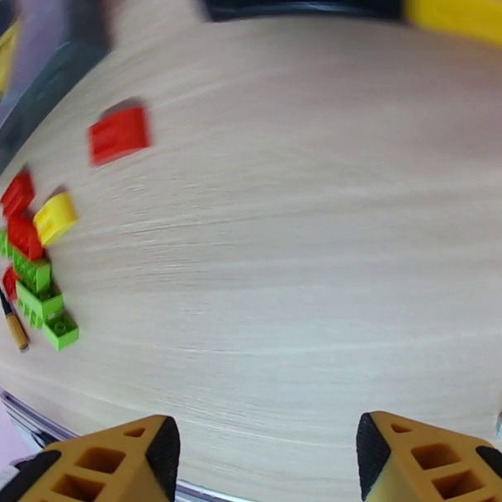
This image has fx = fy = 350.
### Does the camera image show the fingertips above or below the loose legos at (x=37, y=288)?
Below

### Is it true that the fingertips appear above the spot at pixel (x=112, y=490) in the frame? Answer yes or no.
Yes

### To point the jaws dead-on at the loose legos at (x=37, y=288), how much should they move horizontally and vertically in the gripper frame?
0.246 m to the left, 0.088 m down

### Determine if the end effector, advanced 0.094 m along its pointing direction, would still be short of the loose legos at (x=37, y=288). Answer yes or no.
Yes

